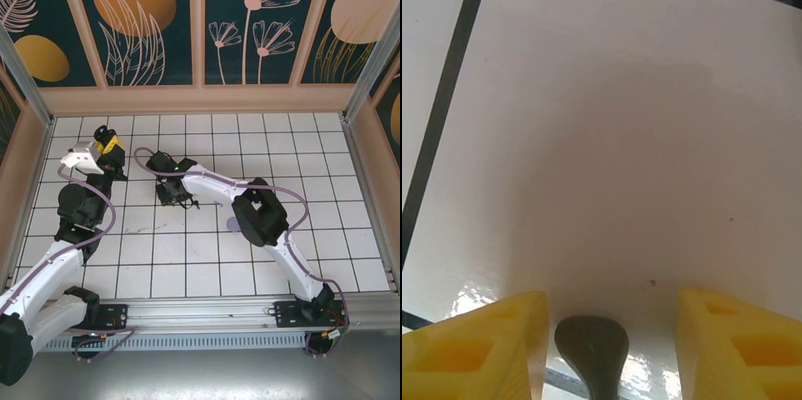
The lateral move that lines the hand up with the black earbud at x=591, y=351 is 0.004 m to the left.
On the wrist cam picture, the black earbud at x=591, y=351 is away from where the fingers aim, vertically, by 0.005 m down.
